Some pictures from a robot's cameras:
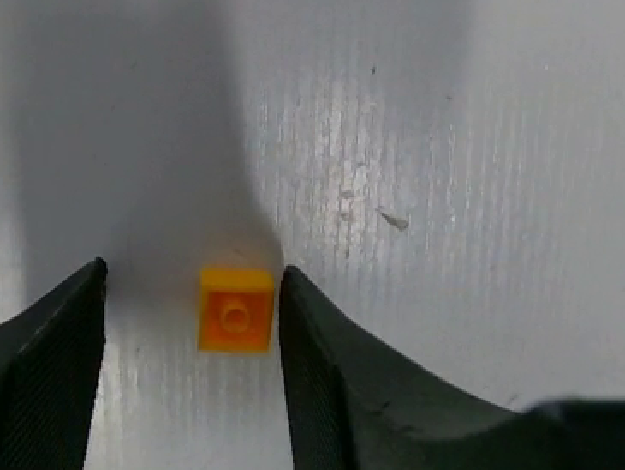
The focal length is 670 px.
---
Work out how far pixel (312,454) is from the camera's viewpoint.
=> 10.1 cm
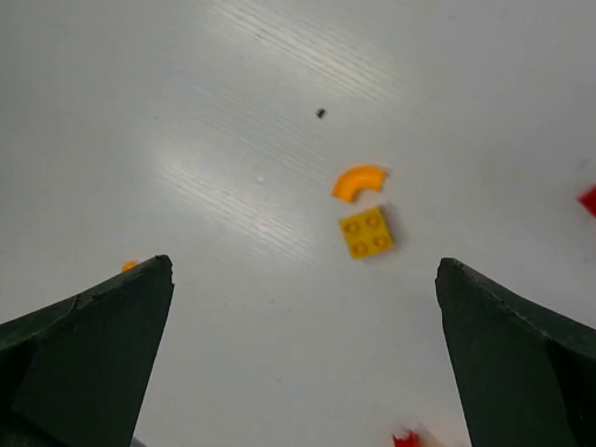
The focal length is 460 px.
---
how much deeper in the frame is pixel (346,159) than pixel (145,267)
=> 21.4 cm
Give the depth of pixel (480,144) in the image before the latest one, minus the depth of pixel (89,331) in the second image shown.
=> 5.2 cm
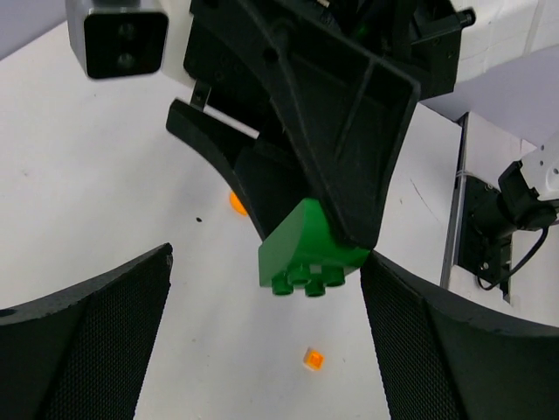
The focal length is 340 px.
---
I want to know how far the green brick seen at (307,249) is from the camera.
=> 12.6 cm
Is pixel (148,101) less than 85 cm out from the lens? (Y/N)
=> Y
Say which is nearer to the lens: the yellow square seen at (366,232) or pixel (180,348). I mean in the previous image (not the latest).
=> the yellow square seen at (366,232)
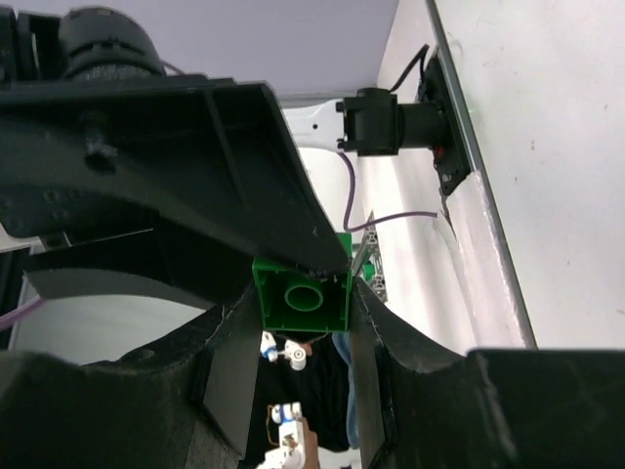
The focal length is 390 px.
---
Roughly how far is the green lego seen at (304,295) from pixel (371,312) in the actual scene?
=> 4.2 cm
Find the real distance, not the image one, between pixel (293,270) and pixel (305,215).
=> 2.0 cm
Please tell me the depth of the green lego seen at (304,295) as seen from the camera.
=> 13.8 cm
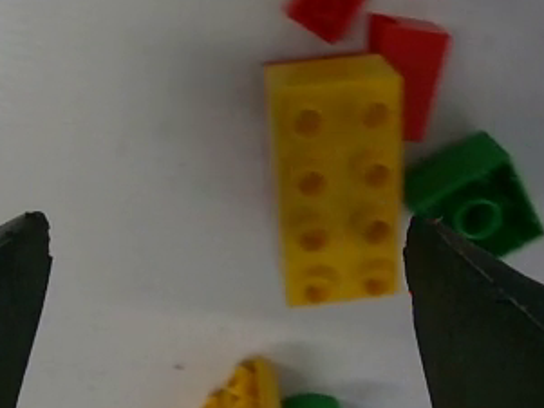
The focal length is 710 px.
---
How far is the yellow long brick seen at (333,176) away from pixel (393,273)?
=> 3.5 cm
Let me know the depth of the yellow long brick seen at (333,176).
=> 17.8 cm
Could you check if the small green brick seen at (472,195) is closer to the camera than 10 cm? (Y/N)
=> N
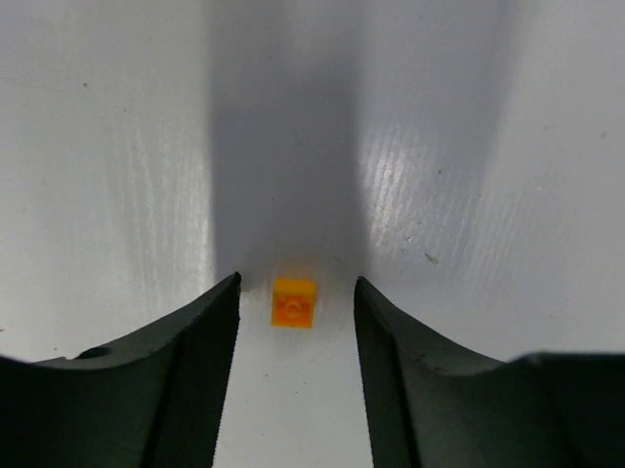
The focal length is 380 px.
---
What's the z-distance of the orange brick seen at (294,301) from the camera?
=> 14.6 cm
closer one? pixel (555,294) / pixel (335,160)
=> pixel (335,160)
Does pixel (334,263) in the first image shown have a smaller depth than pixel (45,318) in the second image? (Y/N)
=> N
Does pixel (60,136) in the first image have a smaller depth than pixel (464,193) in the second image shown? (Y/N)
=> Y
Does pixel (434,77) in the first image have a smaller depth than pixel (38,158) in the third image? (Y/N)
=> Y
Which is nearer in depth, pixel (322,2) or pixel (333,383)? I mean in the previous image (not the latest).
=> pixel (322,2)
